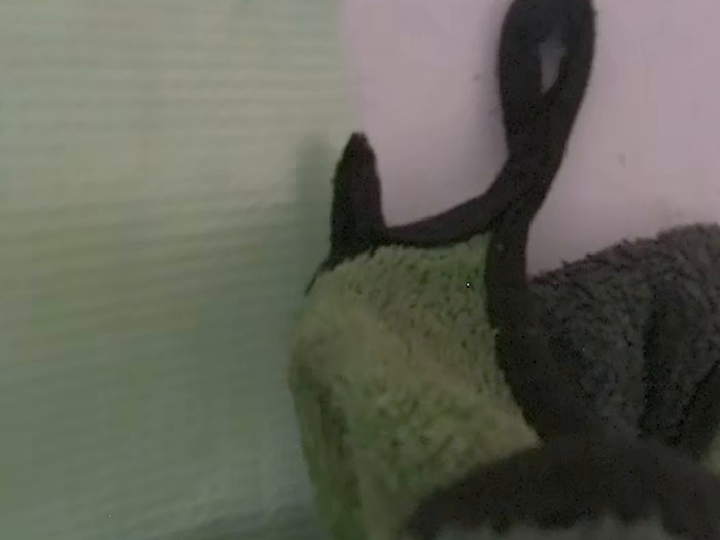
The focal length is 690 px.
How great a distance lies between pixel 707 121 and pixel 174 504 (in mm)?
124

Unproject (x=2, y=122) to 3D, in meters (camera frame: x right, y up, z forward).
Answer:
(-0.058, 0.023, 0.119)

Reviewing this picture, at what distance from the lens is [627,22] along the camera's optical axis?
0.440 feet

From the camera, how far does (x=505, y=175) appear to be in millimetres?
124

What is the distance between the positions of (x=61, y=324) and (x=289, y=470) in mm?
46

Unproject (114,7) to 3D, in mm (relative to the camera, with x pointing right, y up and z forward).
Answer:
(-41, 42, 120)

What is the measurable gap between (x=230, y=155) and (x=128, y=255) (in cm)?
2.3

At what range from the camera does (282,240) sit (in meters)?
0.126

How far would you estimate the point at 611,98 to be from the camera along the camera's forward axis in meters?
0.134

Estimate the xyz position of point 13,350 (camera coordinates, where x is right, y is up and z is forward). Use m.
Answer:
(-0.056, -0.012, 0.121)

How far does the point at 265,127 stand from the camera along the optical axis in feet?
0.410

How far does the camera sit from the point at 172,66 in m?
0.122

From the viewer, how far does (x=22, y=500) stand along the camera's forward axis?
123mm

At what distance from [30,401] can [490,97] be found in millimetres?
95

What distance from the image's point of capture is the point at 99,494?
0.408 ft

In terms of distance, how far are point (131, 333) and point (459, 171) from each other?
65 mm

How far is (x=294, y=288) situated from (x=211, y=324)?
15mm

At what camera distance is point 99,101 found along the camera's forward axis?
12.1 centimetres
